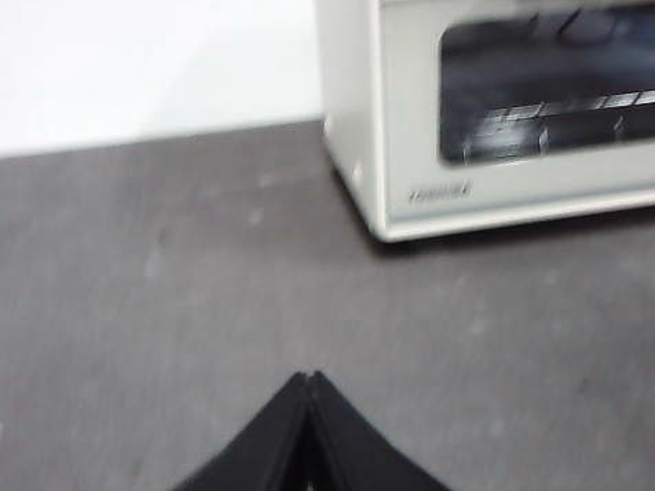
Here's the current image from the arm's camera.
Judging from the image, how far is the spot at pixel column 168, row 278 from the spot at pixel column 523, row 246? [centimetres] 24.8 cm.
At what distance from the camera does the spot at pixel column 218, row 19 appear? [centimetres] 66.8 cm.
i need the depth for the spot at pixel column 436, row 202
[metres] 0.408 m.
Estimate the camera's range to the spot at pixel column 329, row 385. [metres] 0.122 m.
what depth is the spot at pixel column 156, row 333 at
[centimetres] 37.4 cm.
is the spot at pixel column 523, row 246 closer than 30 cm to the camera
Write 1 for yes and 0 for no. 0
